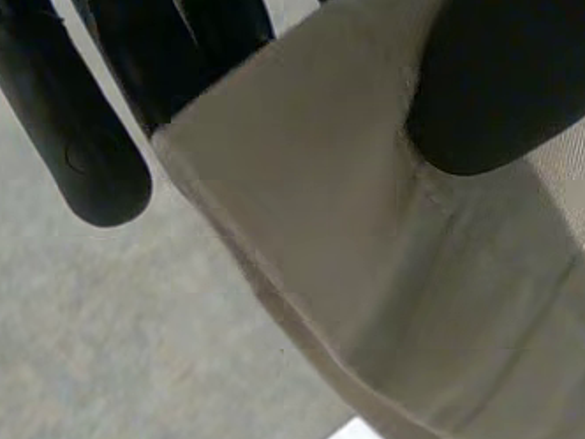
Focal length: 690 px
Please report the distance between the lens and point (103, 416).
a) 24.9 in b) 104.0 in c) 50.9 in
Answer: a
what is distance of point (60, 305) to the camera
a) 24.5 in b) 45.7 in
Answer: a
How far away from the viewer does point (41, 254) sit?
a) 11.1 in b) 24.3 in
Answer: b
